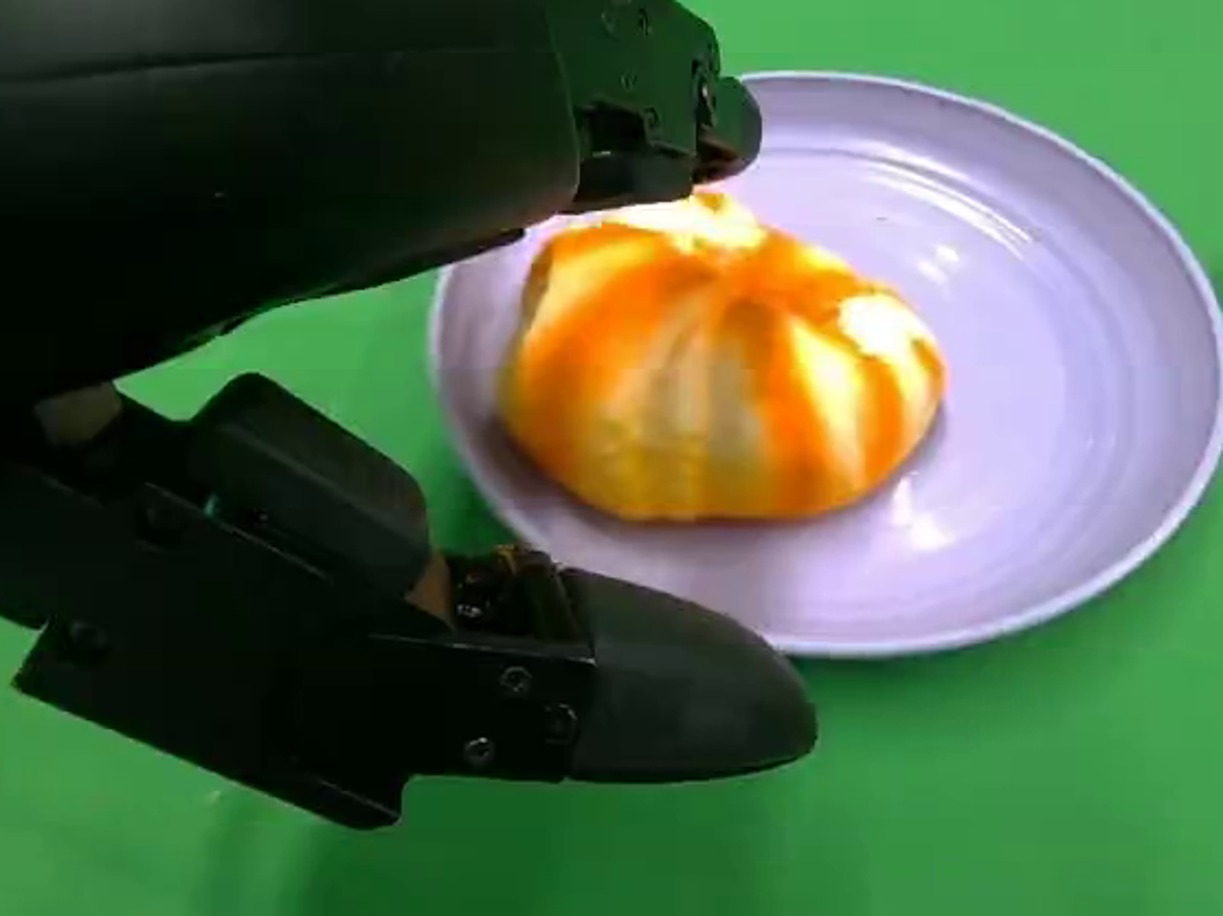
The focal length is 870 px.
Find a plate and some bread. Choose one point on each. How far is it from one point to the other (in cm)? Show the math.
Plate: at (1068, 464), depth: about 21.3 cm
Bread: at (716, 374), depth: about 19.3 cm
Offset across the image: about 9.2 cm
Depth offset = 21.3 - 19.3 = 2.0 cm
Straight-line distance = sqrt(offset across the image^2 + depth offset^2) = sqrt(9.2^2 + 2.0^2) = 9.4 cm
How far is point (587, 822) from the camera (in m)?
0.178
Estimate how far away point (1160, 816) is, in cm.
16.9
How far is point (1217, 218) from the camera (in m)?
0.269
